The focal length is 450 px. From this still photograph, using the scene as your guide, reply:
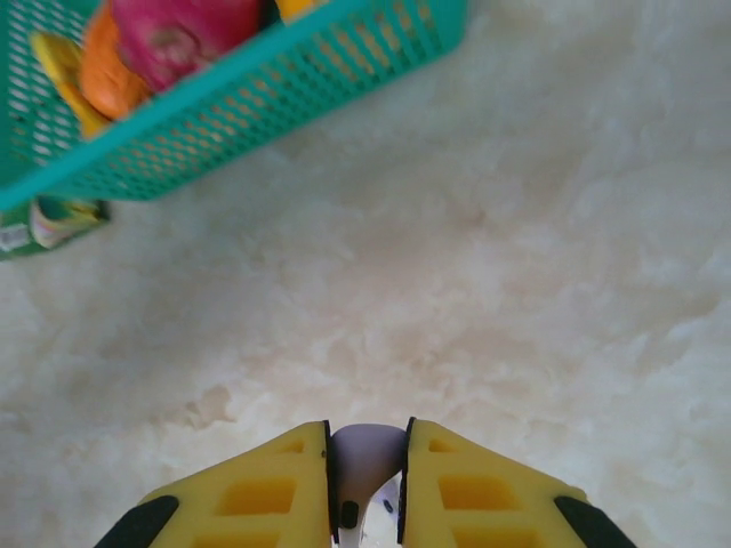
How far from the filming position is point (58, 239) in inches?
15.54

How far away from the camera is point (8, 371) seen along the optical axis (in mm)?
407

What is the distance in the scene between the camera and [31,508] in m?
0.363

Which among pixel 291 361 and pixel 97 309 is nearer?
pixel 291 361

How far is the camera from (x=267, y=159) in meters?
0.333

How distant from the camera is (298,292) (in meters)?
0.302

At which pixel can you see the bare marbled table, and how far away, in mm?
[548, 252], 244 mm

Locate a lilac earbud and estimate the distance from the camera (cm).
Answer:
[363,462], 8.5 cm

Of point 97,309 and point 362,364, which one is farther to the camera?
point 97,309

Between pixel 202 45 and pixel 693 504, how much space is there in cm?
36.3

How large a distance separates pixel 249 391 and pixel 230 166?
0.561ft

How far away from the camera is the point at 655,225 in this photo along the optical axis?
22.7 centimetres

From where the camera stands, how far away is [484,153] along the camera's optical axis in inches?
10.59

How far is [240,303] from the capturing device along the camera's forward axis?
1.047ft

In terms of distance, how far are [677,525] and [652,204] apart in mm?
152

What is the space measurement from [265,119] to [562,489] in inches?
10.99

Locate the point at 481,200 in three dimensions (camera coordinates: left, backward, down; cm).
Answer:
(-6.8, -26.5, -4.6)

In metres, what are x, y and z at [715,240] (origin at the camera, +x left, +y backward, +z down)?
(-0.170, -0.215, -0.019)
